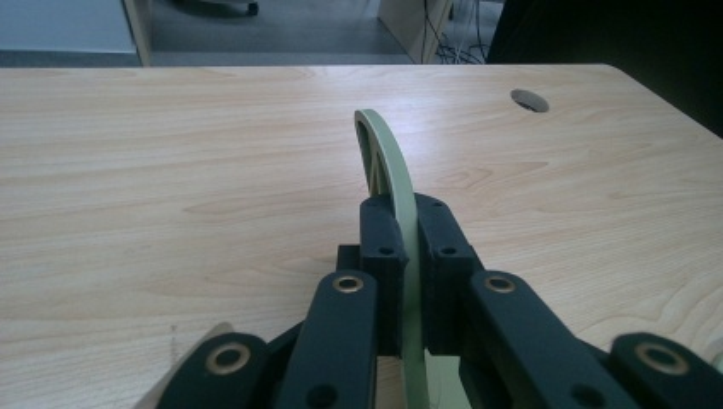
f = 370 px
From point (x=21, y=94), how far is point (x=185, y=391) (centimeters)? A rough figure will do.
36 centimeters
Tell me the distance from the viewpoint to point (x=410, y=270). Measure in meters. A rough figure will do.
0.09 meters
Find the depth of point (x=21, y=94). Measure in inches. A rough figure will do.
11 inches
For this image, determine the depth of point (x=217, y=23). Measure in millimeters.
1599 millimeters
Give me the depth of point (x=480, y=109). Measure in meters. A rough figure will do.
0.41 meters
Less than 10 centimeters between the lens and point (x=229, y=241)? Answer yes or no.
No
